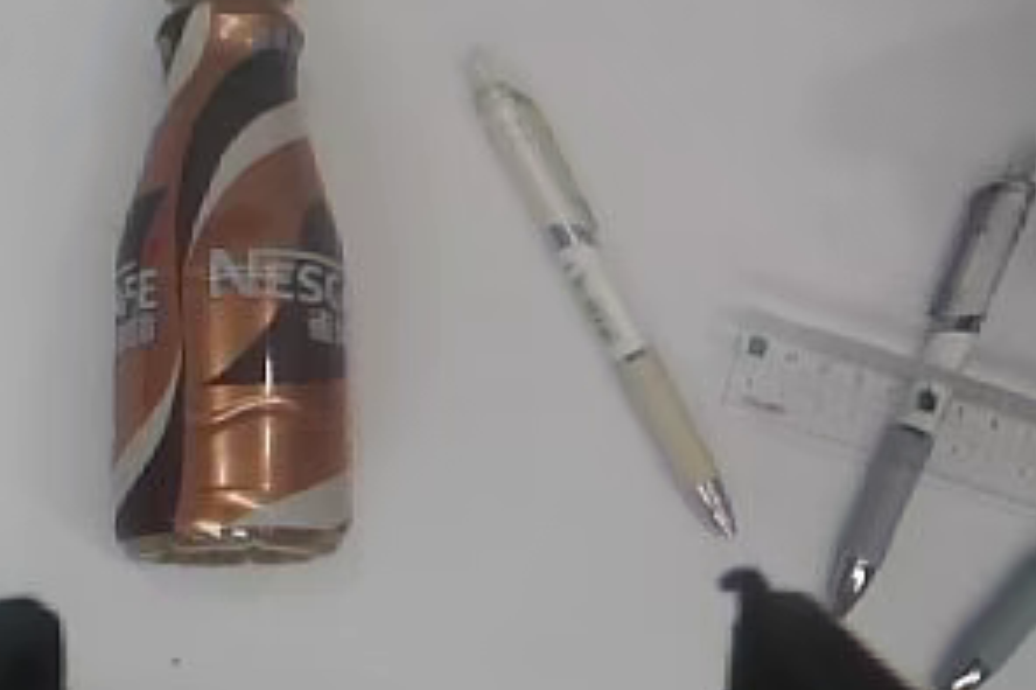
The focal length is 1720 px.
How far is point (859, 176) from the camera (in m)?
0.497
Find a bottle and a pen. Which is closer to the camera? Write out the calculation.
Bottle: at (229, 260), depth ≈ 40.4 cm
Pen: at (516, 127), depth ≈ 47.2 cm
Comparison: 40.4 < 47.2
Answer: bottle
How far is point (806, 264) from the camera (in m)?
0.489
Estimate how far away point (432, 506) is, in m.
0.457
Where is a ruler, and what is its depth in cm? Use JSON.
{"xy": [1030, 453], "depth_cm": 48.3}
